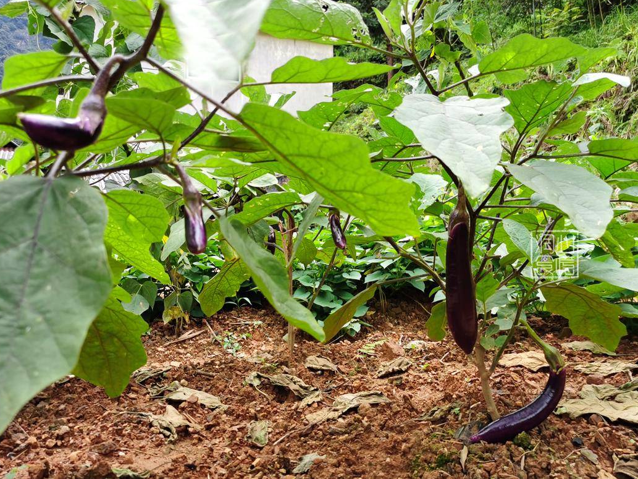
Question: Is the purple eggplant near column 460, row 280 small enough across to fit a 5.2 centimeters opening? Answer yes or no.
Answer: Yes.

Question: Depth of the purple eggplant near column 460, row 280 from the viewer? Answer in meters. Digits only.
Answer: 0.840

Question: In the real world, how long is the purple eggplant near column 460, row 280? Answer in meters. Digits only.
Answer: 0.223

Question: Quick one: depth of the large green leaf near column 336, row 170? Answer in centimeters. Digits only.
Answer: 55.2

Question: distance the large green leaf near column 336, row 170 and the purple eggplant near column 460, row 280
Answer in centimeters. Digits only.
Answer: 35.5

